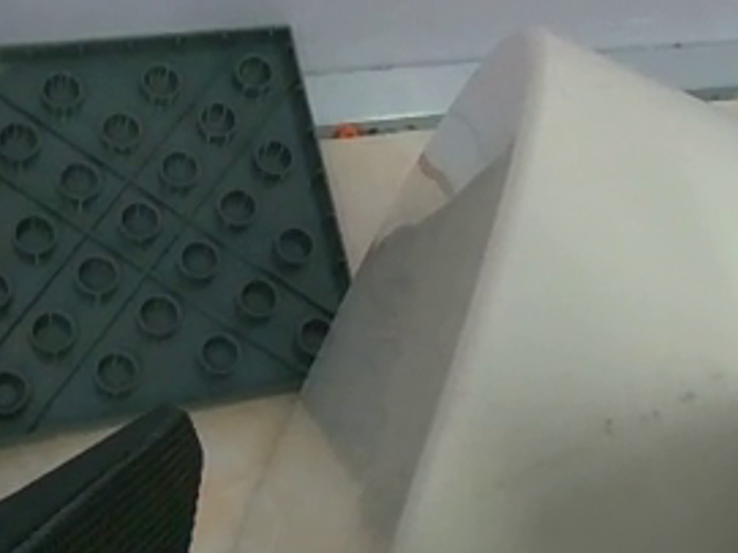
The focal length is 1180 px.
What is the distance between the camera and the spot at pixel [292, 399]? I need it in inches. Answer in a sentence. In camera coordinates, the spot at pixel [292, 399] has a depth of 15.4 inches.
Checking: how far is the spot at pixel [216, 134] from the spot at pixel [113, 1]? I need it in inches. Reply in plain English. Straight-line distance, the spot at pixel [216, 134] to the spot at pixel [113, 1]: 2.1 inches.
How far away does the spot at pixel [113, 1] sit from the point where this was shot? I need it in inches. Answer in a sentence. From the look of it, the spot at pixel [113, 1] is 15.2 inches from the camera.
Find the distance between the spot at pixel [698, 374] and the camera. I need it in inches. Answer in a sentence. Relative to the camera, the spot at pixel [698, 374] sits at a depth of 5.8 inches.
From the camera's point of view, is the spot at pixel [499, 238] or the spot at pixel [61, 404] farther away? Answer in a sentence. Comparing the spot at pixel [61, 404] with the spot at pixel [499, 238], the object at greater depth is the spot at pixel [61, 404].
Is the gap between the camera and the spot at pixel [216, 134] smaller than 40 inches? Yes or no? Yes.
